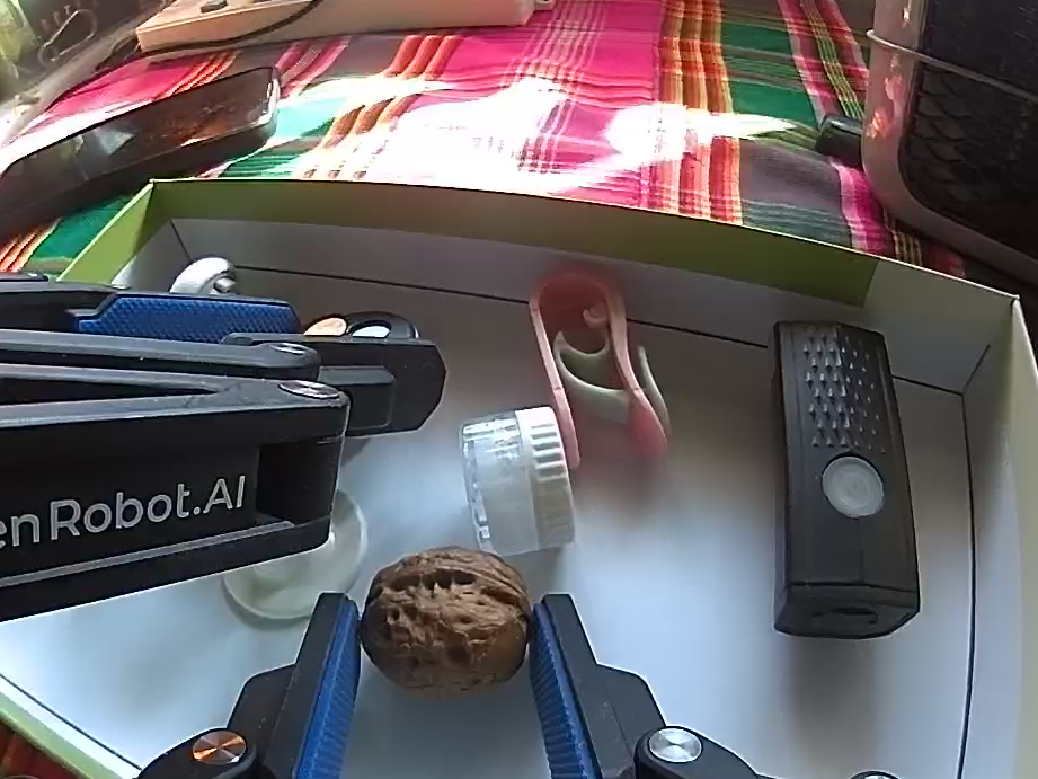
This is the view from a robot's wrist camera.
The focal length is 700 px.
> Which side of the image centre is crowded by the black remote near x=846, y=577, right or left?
Right.
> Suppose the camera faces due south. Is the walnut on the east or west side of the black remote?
East.
